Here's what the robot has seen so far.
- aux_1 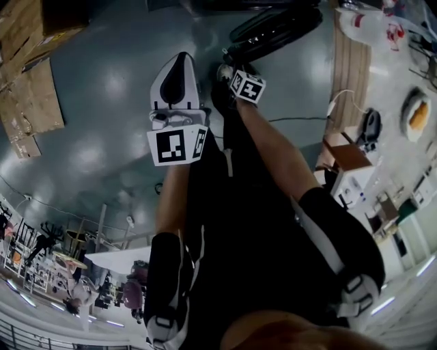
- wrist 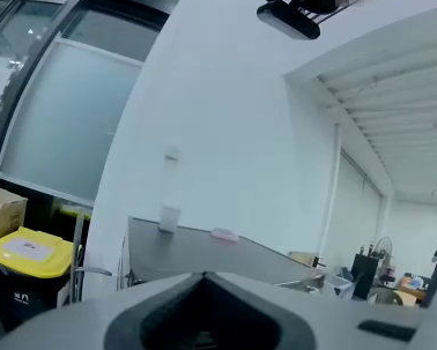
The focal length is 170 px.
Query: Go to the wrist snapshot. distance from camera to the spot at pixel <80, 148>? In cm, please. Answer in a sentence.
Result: The camera is 98.3 centimeters from the spot at pixel <80, 148>.
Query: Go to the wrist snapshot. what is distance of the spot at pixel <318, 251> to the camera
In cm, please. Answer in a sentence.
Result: That's 177.7 centimeters.
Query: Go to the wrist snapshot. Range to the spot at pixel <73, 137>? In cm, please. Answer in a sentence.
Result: It's roughly 95.9 centimeters from the lens.
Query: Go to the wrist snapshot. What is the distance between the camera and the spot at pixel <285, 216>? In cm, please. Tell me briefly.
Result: Around 148.0 centimeters.
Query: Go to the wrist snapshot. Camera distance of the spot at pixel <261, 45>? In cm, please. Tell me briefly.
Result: Depth: 140.8 centimeters.
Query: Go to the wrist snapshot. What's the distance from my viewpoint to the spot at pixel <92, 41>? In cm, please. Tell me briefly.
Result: Close to 101.6 centimeters.
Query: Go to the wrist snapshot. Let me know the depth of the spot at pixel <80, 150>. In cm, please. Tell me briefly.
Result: Approximately 98.3 centimeters.
